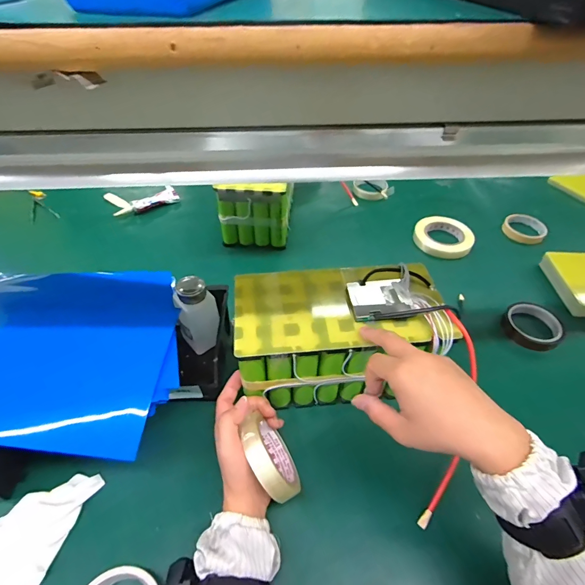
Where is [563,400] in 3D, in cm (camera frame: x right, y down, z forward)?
(40.7, 16.2, 52.5)

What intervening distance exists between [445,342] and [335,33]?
1.157 feet

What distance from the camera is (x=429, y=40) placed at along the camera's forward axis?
0.571 feet

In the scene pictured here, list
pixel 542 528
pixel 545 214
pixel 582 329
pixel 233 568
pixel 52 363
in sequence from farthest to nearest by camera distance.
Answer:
pixel 545 214 → pixel 582 329 → pixel 52 363 → pixel 233 568 → pixel 542 528

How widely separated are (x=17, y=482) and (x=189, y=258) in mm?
445

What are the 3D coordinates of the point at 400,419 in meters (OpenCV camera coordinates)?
(0.101, 0.119, 0.328)

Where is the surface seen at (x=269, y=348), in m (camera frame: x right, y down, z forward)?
(-0.027, 0.066, 0.410)

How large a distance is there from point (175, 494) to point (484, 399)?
374 millimetres

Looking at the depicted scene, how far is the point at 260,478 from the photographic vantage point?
363 mm

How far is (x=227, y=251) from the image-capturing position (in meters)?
0.743

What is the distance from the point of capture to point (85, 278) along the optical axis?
0.498m

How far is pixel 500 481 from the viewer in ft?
0.910

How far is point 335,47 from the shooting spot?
0.174m

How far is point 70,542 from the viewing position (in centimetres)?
39.4

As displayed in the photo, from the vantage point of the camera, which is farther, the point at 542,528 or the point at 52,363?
the point at 52,363

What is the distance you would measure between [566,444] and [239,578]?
0.473 metres

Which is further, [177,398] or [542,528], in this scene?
[177,398]

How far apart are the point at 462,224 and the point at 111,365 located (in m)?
0.733

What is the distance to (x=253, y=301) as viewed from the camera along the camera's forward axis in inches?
18.15

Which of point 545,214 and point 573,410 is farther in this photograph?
point 545,214

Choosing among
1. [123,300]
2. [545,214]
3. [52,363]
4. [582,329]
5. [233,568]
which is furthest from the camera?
[545,214]

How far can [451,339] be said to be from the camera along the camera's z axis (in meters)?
0.420

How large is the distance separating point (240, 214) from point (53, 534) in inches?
21.72
